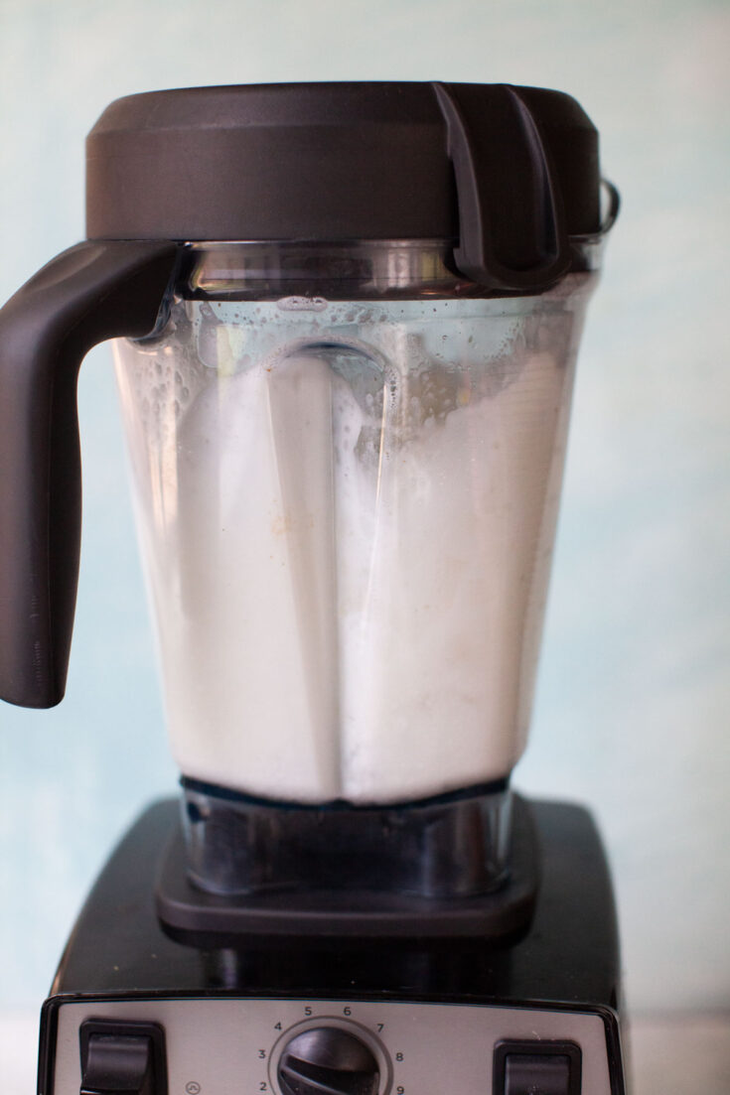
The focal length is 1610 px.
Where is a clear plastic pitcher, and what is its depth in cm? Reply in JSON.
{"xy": [348, 513], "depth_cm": 57.9}
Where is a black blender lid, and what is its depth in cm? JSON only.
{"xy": [355, 171], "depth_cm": 52.3}
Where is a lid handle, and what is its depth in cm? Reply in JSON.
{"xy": [504, 191], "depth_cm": 53.0}
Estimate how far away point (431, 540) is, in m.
0.579
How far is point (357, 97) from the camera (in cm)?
52.4
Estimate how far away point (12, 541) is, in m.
0.524
